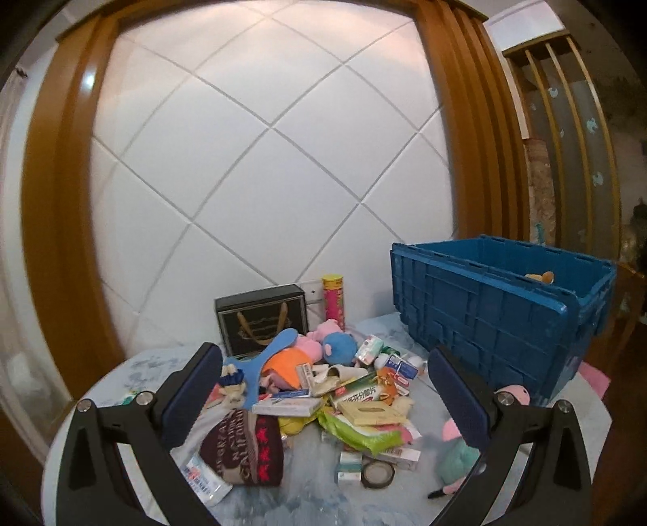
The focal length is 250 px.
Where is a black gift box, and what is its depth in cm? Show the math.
Pixel: (263, 323)
Endpoints: (219, 329), (307, 311)
Size in pixels = sqrt((307 - 219)^2 + (329 - 311)^2) = 90 px
Physical size: about 27.7 cm
Depth = focal length * physical size / size in pixels = 250 * 27.7 / 90 = 76.9 cm
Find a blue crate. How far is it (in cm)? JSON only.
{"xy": [497, 311], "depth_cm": 34.3}
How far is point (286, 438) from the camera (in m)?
0.385
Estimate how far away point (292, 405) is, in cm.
41.2
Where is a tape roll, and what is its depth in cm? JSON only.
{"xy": [377, 475], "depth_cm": 31.0}
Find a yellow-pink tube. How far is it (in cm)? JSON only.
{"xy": [333, 299], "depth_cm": 80.2}
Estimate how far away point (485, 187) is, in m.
0.852
